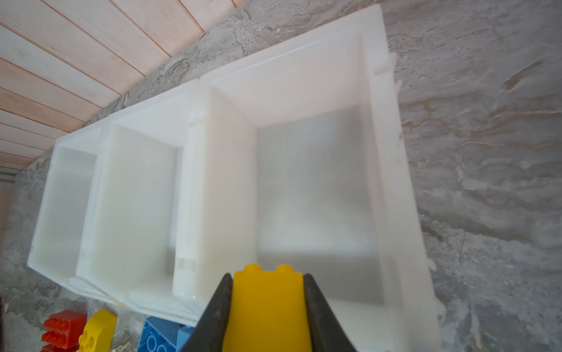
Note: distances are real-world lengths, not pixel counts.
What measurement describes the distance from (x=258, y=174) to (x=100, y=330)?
0.880 feet

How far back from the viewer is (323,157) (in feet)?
0.561

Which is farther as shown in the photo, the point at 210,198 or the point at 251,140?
the point at 251,140

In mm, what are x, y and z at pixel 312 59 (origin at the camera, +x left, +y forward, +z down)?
(-27, 120, -65)

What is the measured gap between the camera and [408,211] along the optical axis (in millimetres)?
78

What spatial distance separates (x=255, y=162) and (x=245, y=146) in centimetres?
2.0

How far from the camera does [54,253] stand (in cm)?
23.2

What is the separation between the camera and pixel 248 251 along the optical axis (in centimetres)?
16.5

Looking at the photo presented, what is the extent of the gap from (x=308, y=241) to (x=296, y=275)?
0.084 metres

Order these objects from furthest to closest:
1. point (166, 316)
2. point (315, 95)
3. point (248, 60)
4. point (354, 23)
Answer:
point (166, 316) → point (315, 95) → point (248, 60) → point (354, 23)

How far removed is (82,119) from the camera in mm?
449

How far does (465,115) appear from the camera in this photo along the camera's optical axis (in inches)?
5.44

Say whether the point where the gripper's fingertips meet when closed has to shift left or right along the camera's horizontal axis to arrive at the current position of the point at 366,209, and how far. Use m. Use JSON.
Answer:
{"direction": "right", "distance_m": 0.077}

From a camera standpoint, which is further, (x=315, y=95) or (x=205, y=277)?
(x=315, y=95)

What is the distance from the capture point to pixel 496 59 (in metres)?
0.137

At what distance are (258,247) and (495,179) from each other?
0.575ft

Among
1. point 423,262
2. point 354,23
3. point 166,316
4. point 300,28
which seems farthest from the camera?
point 300,28

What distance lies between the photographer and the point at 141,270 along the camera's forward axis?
20.3 centimetres

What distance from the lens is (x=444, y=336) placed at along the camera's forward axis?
122mm

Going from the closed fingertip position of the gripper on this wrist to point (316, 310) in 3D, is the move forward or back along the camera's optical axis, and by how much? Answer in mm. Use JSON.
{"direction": "back", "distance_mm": 25}

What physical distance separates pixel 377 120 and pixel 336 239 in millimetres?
98

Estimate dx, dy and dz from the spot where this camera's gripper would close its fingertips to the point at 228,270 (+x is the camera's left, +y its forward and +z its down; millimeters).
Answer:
(27, 45, 14)

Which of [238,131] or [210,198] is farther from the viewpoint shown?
[238,131]

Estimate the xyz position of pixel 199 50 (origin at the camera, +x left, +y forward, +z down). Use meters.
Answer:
(0.098, 0.284, -0.165)

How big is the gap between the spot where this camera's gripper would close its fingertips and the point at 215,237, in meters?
0.051

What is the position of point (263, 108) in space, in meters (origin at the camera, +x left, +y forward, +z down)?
(0.003, 0.169, -0.052)

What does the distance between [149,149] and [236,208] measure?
138 millimetres
